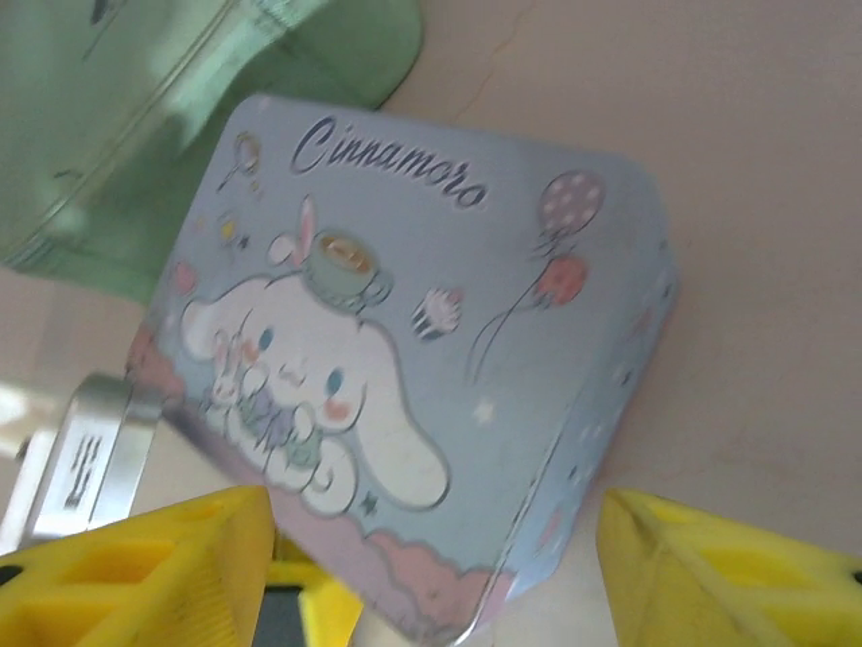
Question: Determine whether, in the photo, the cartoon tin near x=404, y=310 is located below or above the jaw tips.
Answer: Above

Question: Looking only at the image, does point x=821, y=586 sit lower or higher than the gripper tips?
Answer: Lower

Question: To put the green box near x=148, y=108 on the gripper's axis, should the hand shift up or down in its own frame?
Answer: Up

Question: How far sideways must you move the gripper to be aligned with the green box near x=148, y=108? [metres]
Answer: Left 0.127 metres

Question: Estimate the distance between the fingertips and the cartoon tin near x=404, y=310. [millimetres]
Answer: Approx. 67 millimetres

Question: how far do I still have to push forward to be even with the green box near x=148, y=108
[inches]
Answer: Approx. 7.1 inches

